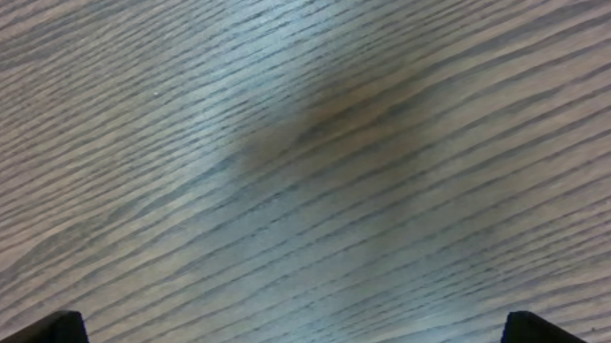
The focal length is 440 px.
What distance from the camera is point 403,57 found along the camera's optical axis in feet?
0.650

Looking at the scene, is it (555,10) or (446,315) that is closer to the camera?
(555,10)

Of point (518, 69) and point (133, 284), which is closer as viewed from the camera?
point (518, 69)

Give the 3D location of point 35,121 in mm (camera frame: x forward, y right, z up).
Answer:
(211, -134, 25)

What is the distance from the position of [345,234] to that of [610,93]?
0.443 ft

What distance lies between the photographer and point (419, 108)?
0.668 feet

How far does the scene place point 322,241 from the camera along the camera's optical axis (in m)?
0.221

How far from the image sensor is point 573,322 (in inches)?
8.93

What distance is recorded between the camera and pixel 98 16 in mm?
198

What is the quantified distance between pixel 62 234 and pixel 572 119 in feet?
0.846

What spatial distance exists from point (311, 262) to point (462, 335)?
0.291ft

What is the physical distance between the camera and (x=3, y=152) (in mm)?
215

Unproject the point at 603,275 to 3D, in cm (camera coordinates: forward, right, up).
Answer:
(22.0, 14.7, -5.1)

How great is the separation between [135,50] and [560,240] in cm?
22.3

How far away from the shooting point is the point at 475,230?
0.217 meters

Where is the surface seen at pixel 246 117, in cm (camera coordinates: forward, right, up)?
(20.7, -2.8, 2.6)

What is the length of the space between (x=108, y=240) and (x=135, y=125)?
0.210ft

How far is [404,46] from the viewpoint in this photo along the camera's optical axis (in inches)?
7.77

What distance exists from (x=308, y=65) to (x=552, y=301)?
0.170 meters

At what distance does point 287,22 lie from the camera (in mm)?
196
